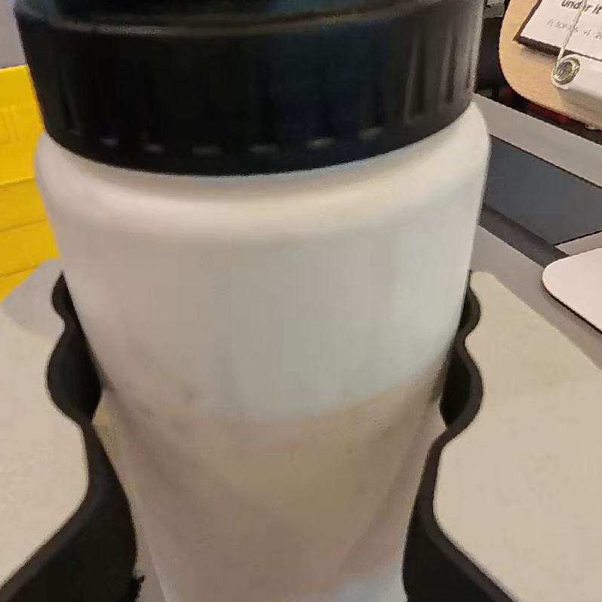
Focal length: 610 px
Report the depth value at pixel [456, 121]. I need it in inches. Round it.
3 in from the camera.
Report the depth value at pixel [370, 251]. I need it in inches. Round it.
3 in from the camera.
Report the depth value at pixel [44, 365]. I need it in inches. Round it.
4 in from the camera.
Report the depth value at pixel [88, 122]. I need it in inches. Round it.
3 in from the camera.
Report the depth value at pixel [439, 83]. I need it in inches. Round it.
3 in from the camera.
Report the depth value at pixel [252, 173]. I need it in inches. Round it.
3 in from the camera.
